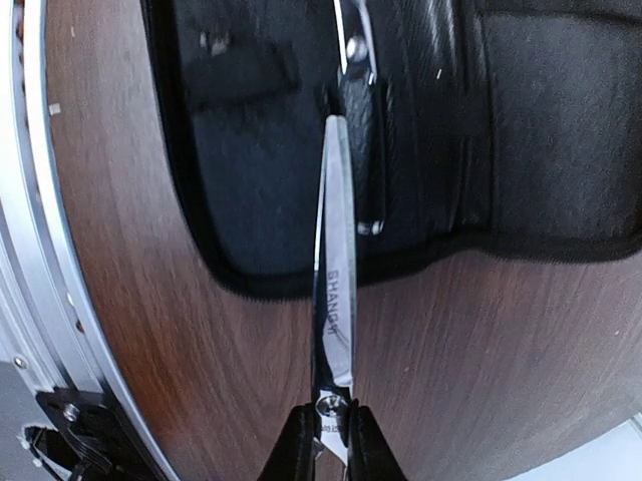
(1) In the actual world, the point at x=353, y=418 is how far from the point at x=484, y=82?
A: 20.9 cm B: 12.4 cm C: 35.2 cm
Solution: B
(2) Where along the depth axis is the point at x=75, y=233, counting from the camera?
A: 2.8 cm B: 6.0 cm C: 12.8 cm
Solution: C
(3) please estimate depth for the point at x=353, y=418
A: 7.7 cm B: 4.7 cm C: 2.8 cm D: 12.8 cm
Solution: A
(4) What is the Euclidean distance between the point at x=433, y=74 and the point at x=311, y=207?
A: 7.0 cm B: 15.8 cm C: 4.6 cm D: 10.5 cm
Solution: A
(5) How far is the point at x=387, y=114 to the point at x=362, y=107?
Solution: 1.0 cm
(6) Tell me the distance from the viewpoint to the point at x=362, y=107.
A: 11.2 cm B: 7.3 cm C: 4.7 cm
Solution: A
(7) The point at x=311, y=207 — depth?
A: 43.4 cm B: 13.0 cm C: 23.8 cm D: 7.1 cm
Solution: B
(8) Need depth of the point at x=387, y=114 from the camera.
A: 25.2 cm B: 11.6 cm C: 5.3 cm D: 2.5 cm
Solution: B
